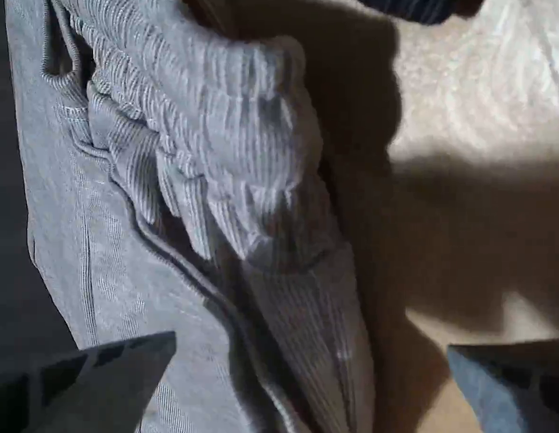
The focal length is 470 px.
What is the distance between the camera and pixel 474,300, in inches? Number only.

4

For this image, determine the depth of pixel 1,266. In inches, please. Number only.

49

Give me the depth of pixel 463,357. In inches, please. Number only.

4

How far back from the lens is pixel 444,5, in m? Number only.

0.08

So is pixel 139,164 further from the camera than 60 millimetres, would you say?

yes

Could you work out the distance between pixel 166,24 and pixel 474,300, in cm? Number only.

10

